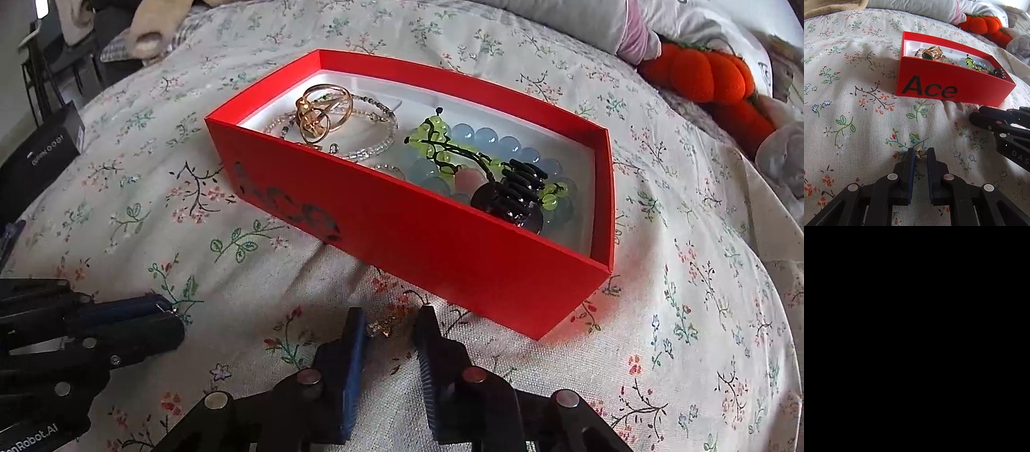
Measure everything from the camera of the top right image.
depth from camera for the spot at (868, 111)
5.1 in.
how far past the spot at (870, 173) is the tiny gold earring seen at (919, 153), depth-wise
1.0 in.
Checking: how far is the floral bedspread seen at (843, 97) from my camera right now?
5.0 in.
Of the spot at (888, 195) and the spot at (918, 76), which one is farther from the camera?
The spot at (918, 76).
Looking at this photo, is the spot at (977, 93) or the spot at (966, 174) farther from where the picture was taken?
The spot at (977, 93).
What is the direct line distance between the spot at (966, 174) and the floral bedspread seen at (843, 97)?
6.2 in.
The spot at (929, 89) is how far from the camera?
6.3 in.
